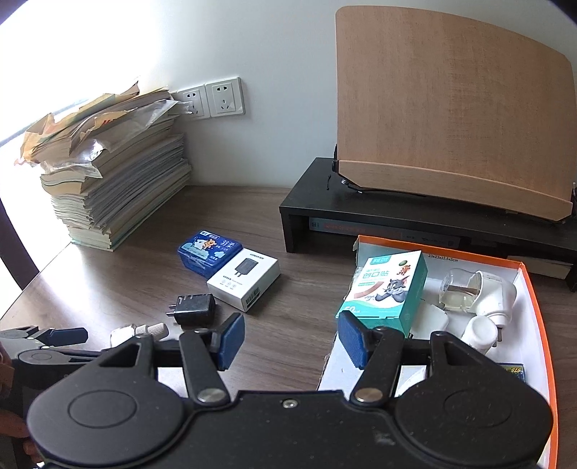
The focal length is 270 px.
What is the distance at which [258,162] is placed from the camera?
0.556 meters

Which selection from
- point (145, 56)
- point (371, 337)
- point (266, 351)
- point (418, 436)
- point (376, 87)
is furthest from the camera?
point (145, 56)

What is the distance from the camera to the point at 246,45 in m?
0.402

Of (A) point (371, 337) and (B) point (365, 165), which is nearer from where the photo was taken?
(A) point (371, 337)

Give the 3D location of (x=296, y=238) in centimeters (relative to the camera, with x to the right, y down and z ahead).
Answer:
(1.1, -2.0, 38.4)

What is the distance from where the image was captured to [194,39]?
414 millimetres

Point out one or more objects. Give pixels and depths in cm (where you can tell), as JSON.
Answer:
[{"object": "curved wooden board", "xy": [450, 108], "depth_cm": 26.7}, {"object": "white plug-in vaporiser", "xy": [479, 292], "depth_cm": 22.7}, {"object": "black riser", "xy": [414, 216], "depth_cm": 29.6}, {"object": "teal plaster carton", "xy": [388, 288], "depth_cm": 24.5}, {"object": "orange-rimmed white box", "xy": [528, 337]}]

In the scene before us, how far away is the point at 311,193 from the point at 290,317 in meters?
0.169

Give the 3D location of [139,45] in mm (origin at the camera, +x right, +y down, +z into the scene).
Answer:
(-379, -523, 445)

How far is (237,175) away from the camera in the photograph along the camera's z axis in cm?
59.5

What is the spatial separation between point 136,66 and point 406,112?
0.651 m

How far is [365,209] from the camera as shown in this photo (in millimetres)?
318

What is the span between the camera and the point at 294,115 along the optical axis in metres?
0.467

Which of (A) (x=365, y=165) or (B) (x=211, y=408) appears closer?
(B) (x=211, y=408)

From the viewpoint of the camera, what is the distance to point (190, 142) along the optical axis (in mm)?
580

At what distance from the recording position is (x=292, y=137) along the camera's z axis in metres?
0.496

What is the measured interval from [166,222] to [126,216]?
86 millimetres

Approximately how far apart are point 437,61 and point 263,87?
1.072 feet
